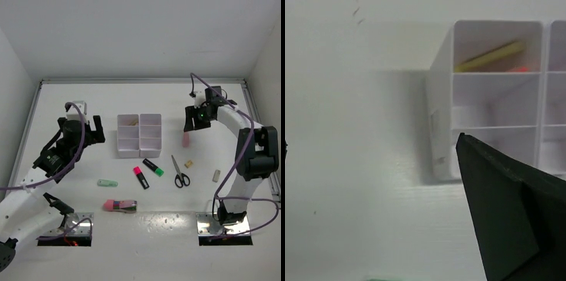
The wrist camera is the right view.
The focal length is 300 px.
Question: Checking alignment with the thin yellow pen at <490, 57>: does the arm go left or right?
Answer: right

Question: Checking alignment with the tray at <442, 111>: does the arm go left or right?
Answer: right

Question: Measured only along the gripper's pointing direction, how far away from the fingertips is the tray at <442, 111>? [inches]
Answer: 5 in

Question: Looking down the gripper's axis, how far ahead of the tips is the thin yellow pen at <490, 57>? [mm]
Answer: 179 mm

